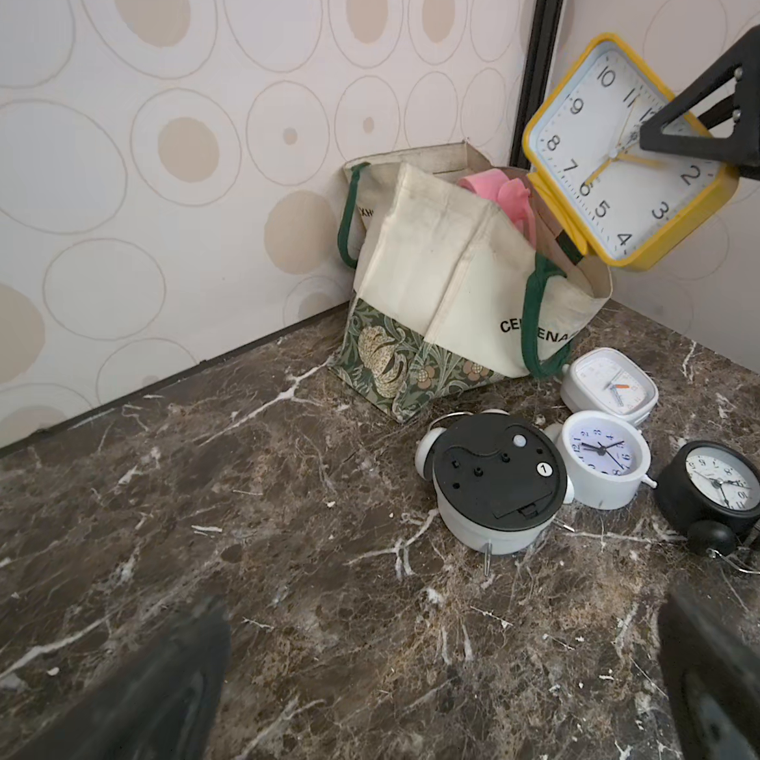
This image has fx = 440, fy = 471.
the canvas bag @ (434, 277) lateral offset relative to the gripper: left by 1 centimeter
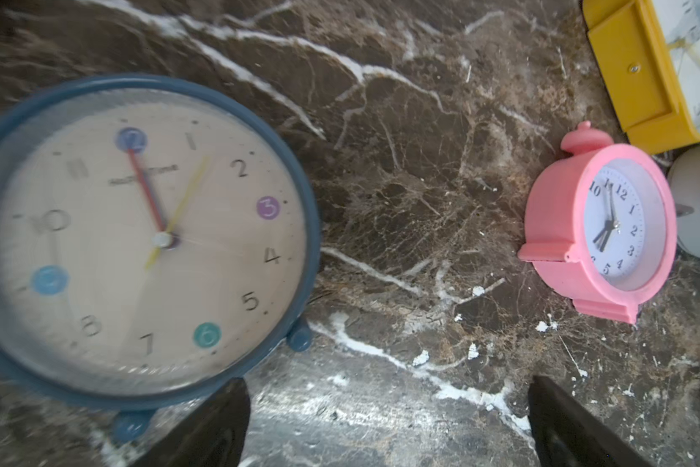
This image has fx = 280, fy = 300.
the dark blue clock lateral offset relative to the gripper: left by 10 centimeters
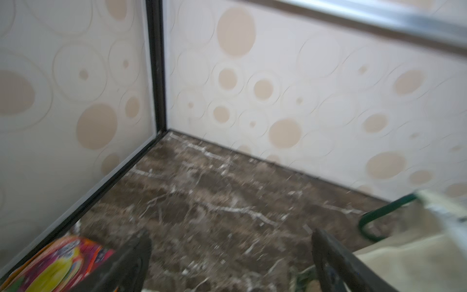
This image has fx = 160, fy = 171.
the colourful snack packet @ (58, 265) lateral offset relative to the gripper: left by 25 centimeters
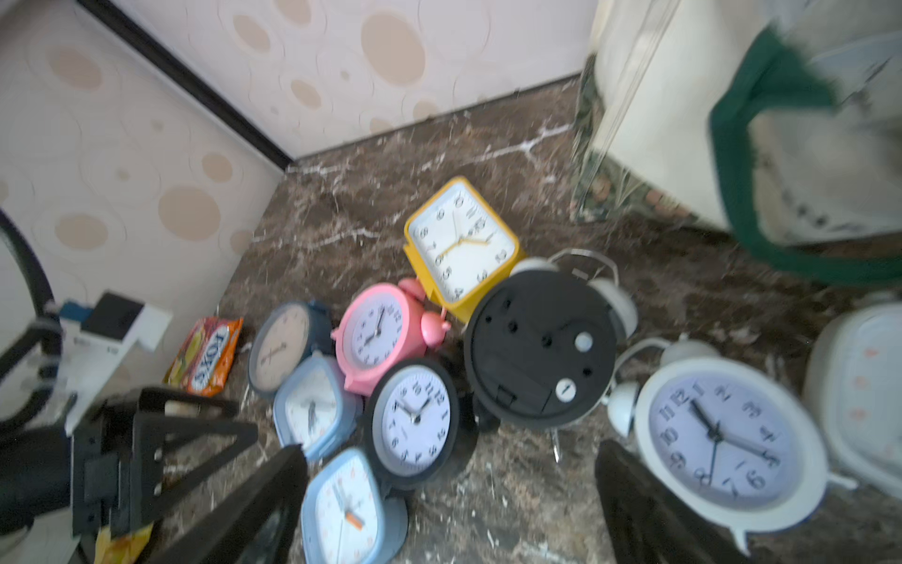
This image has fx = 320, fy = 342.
the black-backed bell clock @ (537, 347) lateral offset relative to the gripper: right by 7 centimeters
